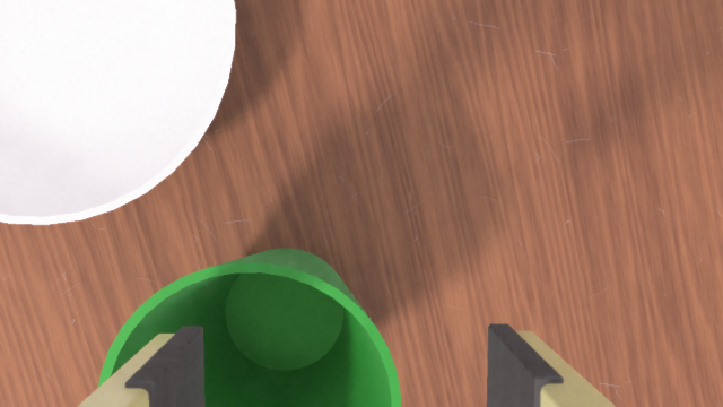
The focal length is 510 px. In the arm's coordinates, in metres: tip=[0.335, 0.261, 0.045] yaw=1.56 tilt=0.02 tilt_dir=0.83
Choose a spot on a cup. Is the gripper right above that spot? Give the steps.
Cup: pixel (270, 335)
Going straight down, the gripper lands at: (344, 296)
Offset right in the image ≈ -0.036 m
Offset up in the image ≈ -0.029 m
Image right, in the arm's axes = (cos(yaw), sin(yaw)) = (cos(1.56), sin(1.56)) = (0.011, 1.000)
Image up, in the arm's axes = (-sin(yaw), cos(yaw)) = (-1.000, 0.011)
Move = offset right × image right + offset up × image up = -0.036 × (0.011, 1.000) + (-0.029) × (-1.000, 0.011) = (0.029, -0.036) m
New position = tip + move = (0.335, 0.261) + (0.029, -0.036) = (0.364, 0.225) m
Distance to move = √(0.029² + (-0.036)²) = 0.046 m
Lined up (within 0.02 m)? 0.046 ≥ 0.02, so no
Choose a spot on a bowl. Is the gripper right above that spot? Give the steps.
Bowl: pixel (103, 98)
Going straight down, the gripper lands at: (344, 296)
Offset right in the image ≈ -0.113 m
Offset up in the image ≈ 0.086 m
Image right, in the arm's axes = (cos(yaw), sin(yaw)) = (cos(1.56), sin(1.56)) = (0.011, 1.000)
Image up, in the arm's axes = (-sin(yaw), cos(yaw)) = (-1.000, 0.011)
Move = offset right × image right + offset up × image up = -0.113 × (0.011, 1.000) + 0.086 × (-1.000, 0.011) = (-0.087, -0.112) m
New position = tip + move = (0.335, 0.261) + (-0.087, -0.112) = (0.248, 0.149) m
Distance to move = √((-0.087)² + (-0.112)²) = 0.142 m
Lined up (within 0.02 m)? 0.142 ≥ 0.02, so no
